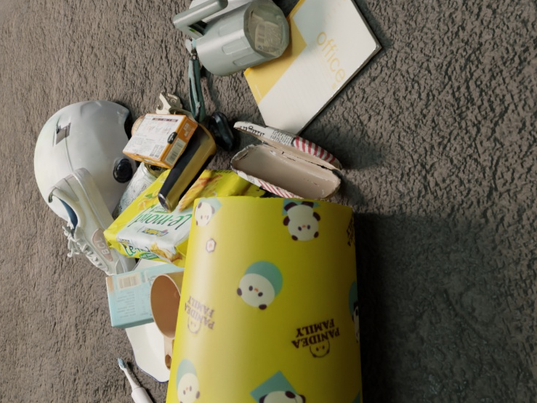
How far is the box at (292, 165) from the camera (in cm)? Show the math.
Edges: (237, 153), (340, 186)
Real size ~ 13.4 cm
Size in the image = sqrt((340 - 237)**2 + (186 - 153)**2) = 108 px
Focal length ~ 670 px
Distance = focal length * real size / size in the image = 670 * 13.4 / 108 = 83.1 cm
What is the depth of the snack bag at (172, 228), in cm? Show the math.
Edges: (130, 257), (227, 169)
Real size ~ 19.0 cm
Size in the image = sqrt((227 - 130)**2 + (257 - 169)**2) = 131 px
Distance = focal length * real size / size in the image = 670 * 19.0 / 131 = 97.2 cm
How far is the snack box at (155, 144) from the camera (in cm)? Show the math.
Edges: (177, 114), (150, 164)
Real size ~ 8.5 cm
Size in the image = sqrt((177 - 150)**2 + (164 - 114)**2) = 57 px
Distance = focal length * real size / size in the image = 670 * 8.5 / 57 = 99.9 cm
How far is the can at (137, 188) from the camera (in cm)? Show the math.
Edges: (161, 167), (113, 215)
Real size ~ 11.7 cm
Size in the image = sqrt((161 - 113)**2 + (215 - 167)**2) = 68 px
Distance = focal length * real size / size in the image = 670 * 11.7 / 68 = 115.3 cm
